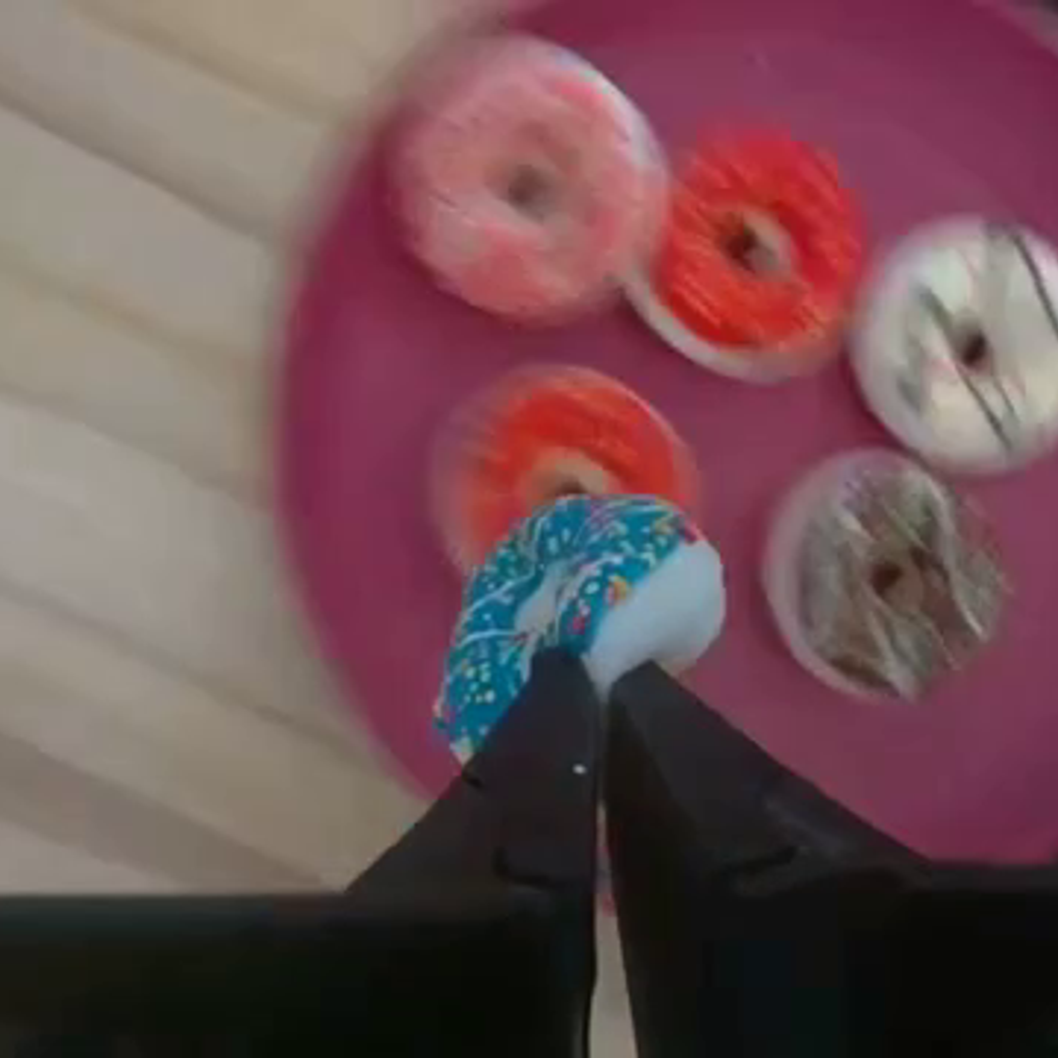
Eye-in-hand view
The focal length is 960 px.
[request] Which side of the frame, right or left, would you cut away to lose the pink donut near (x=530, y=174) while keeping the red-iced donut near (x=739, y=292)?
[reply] left
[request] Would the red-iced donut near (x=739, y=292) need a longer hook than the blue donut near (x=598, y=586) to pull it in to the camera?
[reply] yes
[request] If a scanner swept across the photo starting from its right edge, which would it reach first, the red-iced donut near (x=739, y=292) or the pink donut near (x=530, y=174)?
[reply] the red-iced donut
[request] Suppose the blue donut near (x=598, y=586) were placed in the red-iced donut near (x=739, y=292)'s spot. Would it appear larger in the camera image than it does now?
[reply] no
